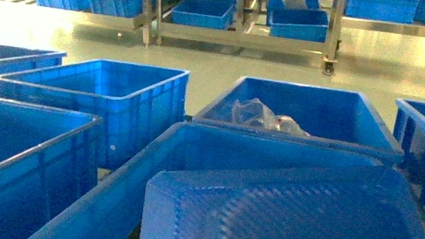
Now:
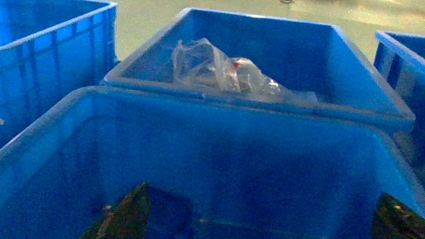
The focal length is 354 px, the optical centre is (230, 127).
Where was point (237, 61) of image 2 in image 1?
[281, 118]
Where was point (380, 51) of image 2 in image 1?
[399, 115]
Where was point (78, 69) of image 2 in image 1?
[161, 117]
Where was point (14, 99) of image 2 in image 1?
[124, 132]
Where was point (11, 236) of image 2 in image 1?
[143, 198]
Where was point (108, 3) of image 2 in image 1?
[183, 71]
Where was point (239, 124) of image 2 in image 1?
[279, 151]
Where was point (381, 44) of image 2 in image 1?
[400, 109]
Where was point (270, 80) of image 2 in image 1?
[306, 133]
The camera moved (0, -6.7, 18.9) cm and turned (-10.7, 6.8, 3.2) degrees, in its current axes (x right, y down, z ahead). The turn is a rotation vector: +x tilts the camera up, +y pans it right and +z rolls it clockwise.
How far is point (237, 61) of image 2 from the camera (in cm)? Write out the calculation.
In image 1: (281, 118)
Lens distortion: small
With the camera's turn undone = (281, 118) rotated by (10.7, -6.8, -3.2) degrees = (237, 49)
Shift in y = 49 - 61 = -12 px
Pixels from centre = 49 - 127 = -78 px
Depth = (focal length * move down - pixels from centre * move ahead) / shift = (354 * (-6.7) - (-78) * 18.9) / (-12) = (-2371.8 - (-1474.2)) / (-12) = -897.6 / (-12) = 74.8 cm
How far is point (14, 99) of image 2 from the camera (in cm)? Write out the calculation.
In image 1: (124, 132)
Lens distortion: small
With the camera's turn undone = (124, 132) rotated by (10.7, -6.8, -3.2) degrees = (73, 72)
Shift in x = 73 - 14 = 59 px
Pixels from centre = 73 - 230 = -157 px
Depth = (focal length * move right - pixels from centre * move ahead) / shift = (354 * 0 - (-157) * 18.9) / 59 = (0 - (-2967.3)) / 59 = 2967.3 / 59 = 50.3 cm
